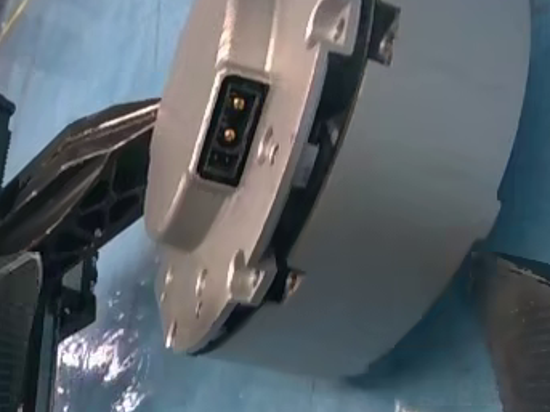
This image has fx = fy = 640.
<question>Of point (x=372, y=254) and point (x=47, y=66), which is a longer way from the camera?</question>
<answer>point (x=47, y=66)</answer>
<question>Checking: how far is point (x=544, y=374) from my camera right now, in centimetres?</question>
<answer>8.6</answer>
<question>how far away is point (x=483, y=191) from the camera in this shot
Report lengths in centimetres.</question>
<answer>9.4</answer>
